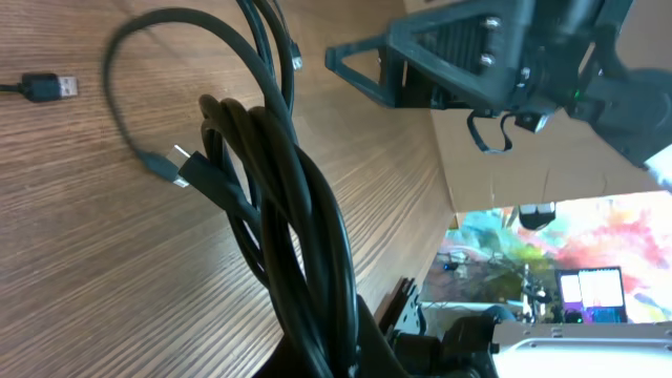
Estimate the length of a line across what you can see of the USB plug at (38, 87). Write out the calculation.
Actual size: about 1.7 cm
Edge pixels: (38, 72), (38, 102)
Size in the image = 102 - 72 = 30 px
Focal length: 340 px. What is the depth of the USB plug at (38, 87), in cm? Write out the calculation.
Depth = focal length * actual size / size in the image = 340 * 1.7 / 30 = 19.3 cm
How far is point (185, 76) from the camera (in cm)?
28.3
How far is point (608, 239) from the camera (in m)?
1.86
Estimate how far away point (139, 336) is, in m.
0.23
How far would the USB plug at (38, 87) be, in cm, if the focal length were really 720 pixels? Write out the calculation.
Depth = focal length * actual size / size in the image = 720 * 1.7 / 30 = 40.8 cm
